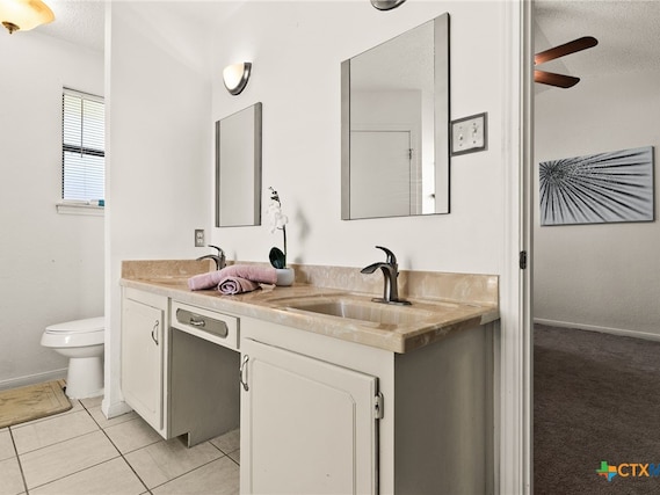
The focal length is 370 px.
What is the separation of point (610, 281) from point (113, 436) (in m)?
4.68

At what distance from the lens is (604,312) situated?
4.03 metres

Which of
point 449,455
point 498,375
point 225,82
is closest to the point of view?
point 449,455

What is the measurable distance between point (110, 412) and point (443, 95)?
7.62 ft

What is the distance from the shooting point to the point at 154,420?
1.73m

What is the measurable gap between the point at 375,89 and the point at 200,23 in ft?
5.39

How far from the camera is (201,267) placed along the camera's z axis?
2491mm

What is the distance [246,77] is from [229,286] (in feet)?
4.52

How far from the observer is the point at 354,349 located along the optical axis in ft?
2.92

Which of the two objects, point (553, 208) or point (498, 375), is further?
point (553, 208)

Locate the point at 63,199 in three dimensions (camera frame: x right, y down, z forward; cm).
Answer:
(-193, -35, 263)

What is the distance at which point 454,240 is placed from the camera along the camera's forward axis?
4.20ft

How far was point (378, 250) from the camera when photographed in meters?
1.51

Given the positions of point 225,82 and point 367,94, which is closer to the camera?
point 367,94

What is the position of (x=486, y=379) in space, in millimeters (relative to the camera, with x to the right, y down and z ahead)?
(486, 411, 1146)

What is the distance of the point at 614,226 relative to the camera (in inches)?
156

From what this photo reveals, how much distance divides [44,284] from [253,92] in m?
1.99

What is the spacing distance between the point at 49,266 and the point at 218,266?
1384 mm

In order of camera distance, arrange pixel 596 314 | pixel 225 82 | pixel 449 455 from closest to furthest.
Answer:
pixel 449 455, pixel 225 82, pixel 596 314

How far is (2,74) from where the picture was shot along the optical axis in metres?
2.38

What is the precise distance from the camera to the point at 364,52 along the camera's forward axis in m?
1.57

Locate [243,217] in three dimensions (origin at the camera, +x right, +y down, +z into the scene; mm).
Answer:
(-532, -185, 2229)

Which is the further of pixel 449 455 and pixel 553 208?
pixel 553 208
